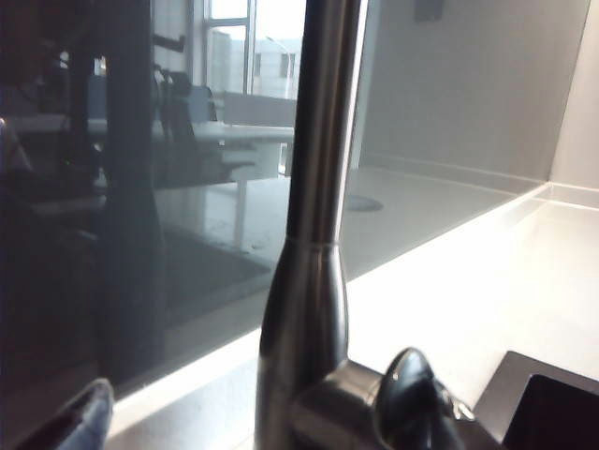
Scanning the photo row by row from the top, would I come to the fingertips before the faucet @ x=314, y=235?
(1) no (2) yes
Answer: (1) no
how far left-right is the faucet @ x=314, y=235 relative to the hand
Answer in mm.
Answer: Right 11 millimeters.
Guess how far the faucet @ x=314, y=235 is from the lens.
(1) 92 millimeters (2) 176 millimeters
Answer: (2) 176 millimeters
